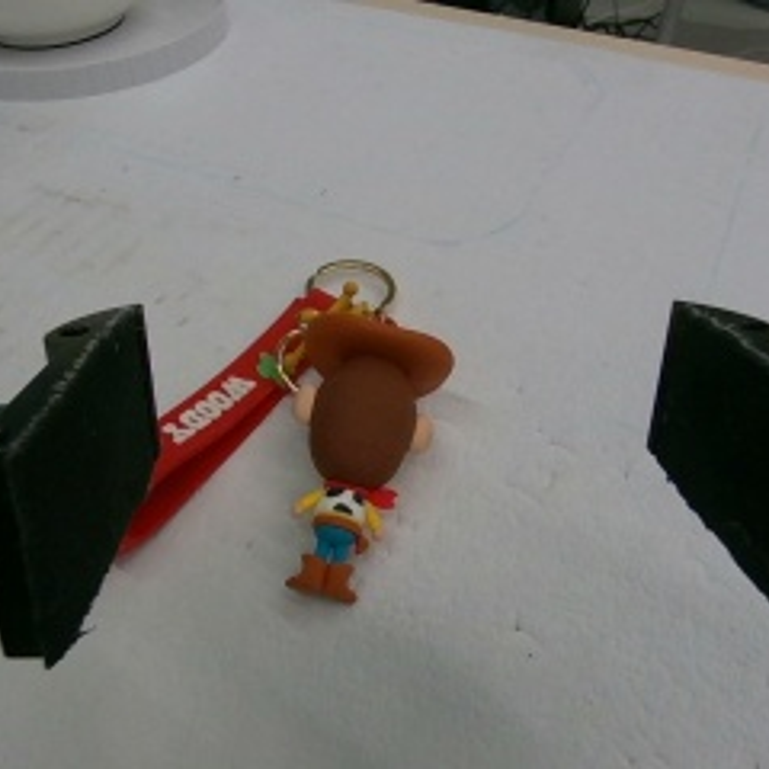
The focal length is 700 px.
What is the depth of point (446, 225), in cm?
25.9
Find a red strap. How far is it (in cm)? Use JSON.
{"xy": [219, 414], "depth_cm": 18.9}
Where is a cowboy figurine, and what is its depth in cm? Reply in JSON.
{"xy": [386, 363], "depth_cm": 17.9}
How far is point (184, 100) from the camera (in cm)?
33.6
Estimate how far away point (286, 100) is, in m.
0.33
